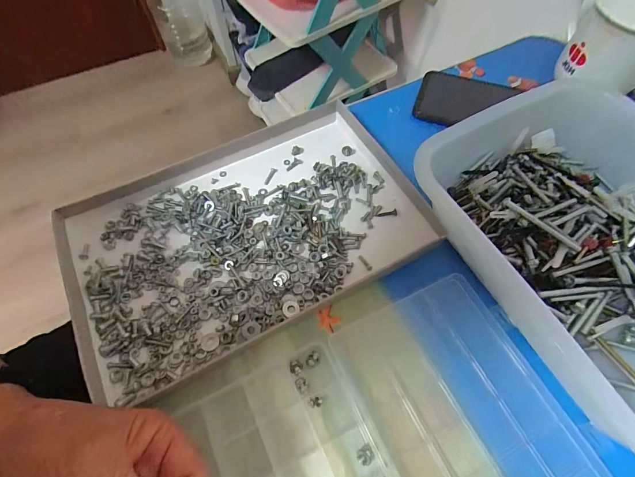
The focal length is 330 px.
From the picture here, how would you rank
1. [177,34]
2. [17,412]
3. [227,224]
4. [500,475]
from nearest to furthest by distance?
[17,412]
[500,475]
[227,224]
[177,34]

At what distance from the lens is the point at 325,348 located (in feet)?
0.86

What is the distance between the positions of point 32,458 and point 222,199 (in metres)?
0.22

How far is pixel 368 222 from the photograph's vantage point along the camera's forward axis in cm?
31.7

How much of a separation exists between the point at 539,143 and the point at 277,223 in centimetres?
26.9

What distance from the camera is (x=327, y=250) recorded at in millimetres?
299

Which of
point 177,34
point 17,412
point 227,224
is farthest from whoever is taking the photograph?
point 177,34

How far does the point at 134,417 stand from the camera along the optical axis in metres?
0.20

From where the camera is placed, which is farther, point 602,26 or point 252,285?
point 602,26

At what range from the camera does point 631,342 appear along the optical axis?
0.864 ft

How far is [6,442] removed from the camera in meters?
0.16

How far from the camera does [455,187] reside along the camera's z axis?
0.32m

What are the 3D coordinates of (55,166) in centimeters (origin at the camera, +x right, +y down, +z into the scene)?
(-93.6, -25.8, 119.3)

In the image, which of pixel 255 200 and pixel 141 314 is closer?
pixel 141 314

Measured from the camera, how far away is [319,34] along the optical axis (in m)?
0.52

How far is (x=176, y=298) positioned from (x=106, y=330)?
57 millimetres

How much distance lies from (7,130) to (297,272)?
4.463ft

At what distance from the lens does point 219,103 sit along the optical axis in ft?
4.02

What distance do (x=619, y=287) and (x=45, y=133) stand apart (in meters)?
1.55

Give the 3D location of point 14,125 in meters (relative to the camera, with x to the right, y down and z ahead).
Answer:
(-1.016, -0.379, 1.119)

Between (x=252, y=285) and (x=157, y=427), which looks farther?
(x=252, y=285)

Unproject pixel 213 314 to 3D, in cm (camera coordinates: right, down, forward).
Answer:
(-8.6, 6.3, 27.6)

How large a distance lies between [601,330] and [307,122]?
323 mm
